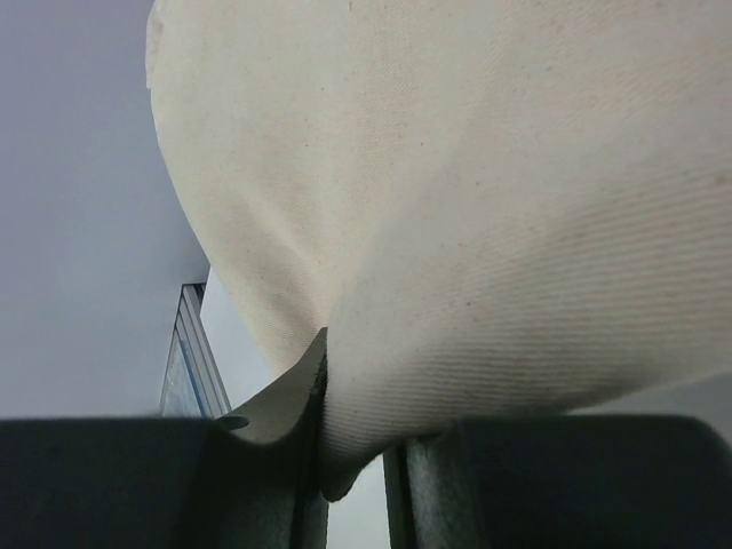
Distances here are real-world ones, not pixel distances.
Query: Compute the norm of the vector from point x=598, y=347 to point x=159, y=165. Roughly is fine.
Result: The distance is about 0.38 meters.
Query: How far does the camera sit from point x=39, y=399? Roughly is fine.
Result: It's roughly 0.53 meters from the lens.
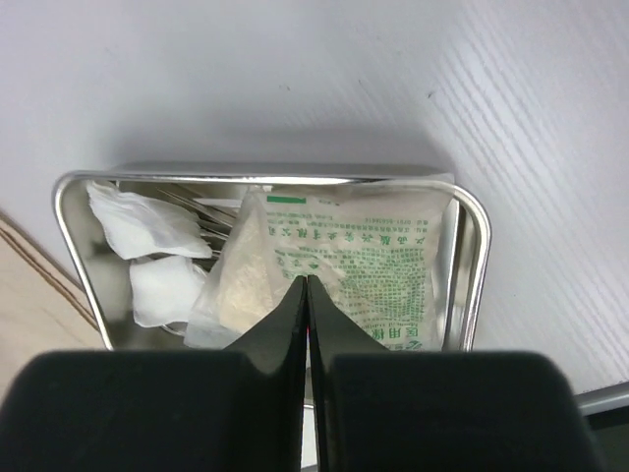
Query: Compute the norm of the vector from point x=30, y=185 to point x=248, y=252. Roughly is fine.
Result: The distance is about 0.19 meters.
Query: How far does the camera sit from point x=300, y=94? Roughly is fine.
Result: It's roughly 0.20 meters from the lens.
